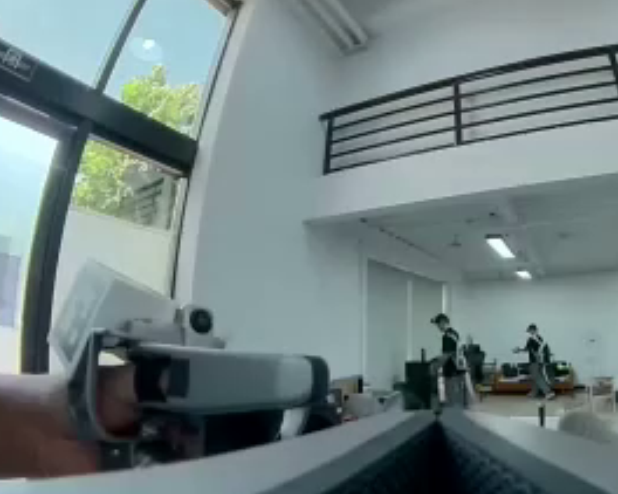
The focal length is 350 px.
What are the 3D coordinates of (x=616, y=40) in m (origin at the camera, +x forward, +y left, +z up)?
(2.228, -2.759, 2.090)

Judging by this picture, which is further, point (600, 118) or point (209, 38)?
point (209, 38)

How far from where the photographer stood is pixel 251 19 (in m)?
3.558

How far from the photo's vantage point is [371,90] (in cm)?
409.7

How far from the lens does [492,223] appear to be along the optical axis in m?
4.091

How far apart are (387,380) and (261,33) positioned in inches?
192.12

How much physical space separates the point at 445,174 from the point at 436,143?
0.534 meters

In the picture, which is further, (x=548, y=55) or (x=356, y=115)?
(x=356, y=115)

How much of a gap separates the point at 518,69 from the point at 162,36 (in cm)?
341.8

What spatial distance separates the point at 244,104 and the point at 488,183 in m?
2.431

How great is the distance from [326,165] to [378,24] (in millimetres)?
2034

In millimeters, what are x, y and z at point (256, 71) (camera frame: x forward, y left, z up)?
(3603, 618, 1772)

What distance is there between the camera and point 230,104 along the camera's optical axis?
337.5 cm

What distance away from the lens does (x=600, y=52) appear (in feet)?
7.464

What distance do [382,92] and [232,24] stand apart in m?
1.838

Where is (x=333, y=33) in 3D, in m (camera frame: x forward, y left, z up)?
(4.396, -0.166, 2.807)

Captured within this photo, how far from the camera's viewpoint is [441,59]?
3.510 metres

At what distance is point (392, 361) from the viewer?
5.356 m

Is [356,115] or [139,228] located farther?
[356,115]

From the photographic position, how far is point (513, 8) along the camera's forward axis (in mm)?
3013

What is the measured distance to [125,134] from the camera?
2.874 meters
